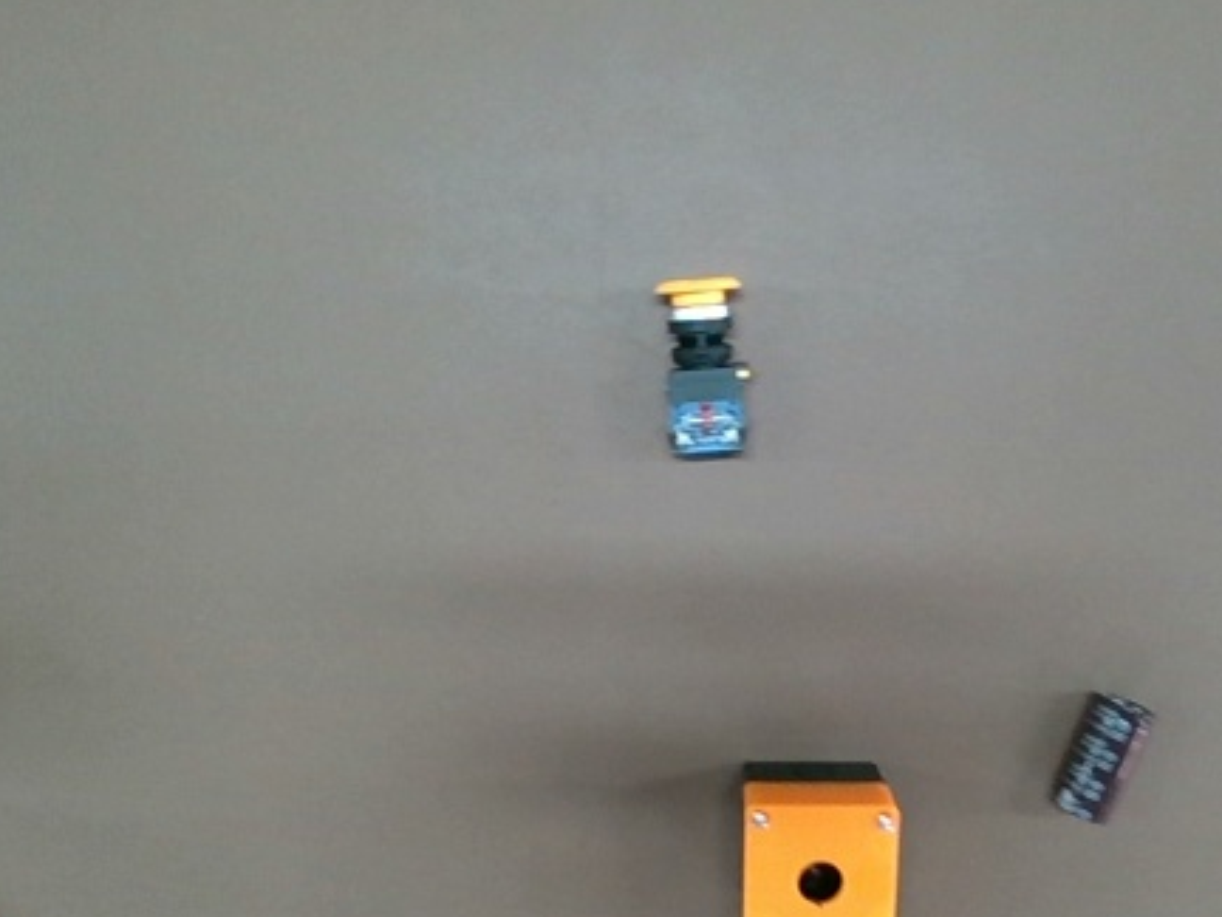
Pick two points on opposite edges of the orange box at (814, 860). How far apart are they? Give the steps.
Physical span ≈ 7.2 cm
Endpoints: (745, 860), (898, 860)
Span in pixels = 898 - 745 = 153 px
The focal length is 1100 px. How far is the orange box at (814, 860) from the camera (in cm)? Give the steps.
Depth = focal length × physical span / span in pixels = 1100 × 7.2 / 153 = 51.8 cm
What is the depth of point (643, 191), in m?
0.510
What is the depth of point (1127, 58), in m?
0.497
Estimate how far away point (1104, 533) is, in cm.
54.6
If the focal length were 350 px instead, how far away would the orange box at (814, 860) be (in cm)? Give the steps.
Depth = focal length × physical span / span in pixels = 350 × 7.2 / 153 = 16.5 cm
